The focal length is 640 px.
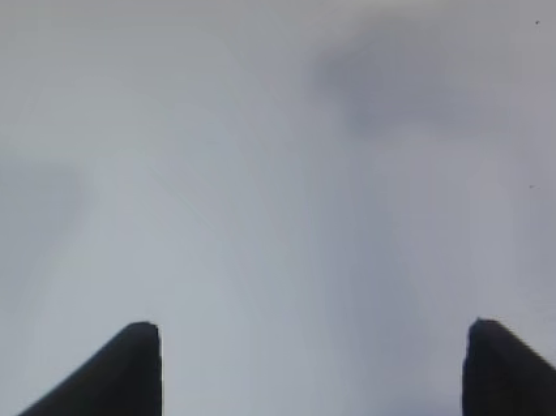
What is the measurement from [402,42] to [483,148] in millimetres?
75

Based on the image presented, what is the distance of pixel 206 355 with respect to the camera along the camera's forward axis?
0.343 meters

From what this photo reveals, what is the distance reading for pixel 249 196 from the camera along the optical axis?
351 mm

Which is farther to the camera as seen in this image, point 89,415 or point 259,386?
point 259,386

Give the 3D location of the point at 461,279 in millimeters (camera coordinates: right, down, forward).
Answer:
(101, 40, 352)

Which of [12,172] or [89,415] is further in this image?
[12,172]

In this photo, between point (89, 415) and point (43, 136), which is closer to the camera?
point (89, 415)

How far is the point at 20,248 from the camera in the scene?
343mm

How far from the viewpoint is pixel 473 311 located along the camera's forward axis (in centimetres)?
35.1

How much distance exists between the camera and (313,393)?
344 millimetres

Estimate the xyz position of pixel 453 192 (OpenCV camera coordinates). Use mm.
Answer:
(98, -9, 356)

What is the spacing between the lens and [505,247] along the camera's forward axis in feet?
1.164

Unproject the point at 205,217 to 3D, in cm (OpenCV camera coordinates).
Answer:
(-3.9, 0.5, 34.9)

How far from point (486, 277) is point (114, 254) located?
0.665ft

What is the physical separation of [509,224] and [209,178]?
16.9 cm

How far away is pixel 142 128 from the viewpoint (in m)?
0.351

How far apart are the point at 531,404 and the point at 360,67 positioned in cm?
29.2

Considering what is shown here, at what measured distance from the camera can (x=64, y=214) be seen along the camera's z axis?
13.61 inches

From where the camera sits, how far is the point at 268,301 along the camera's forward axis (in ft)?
1.137

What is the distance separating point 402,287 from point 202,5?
7.53 inches

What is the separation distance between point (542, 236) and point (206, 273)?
187 millimetres
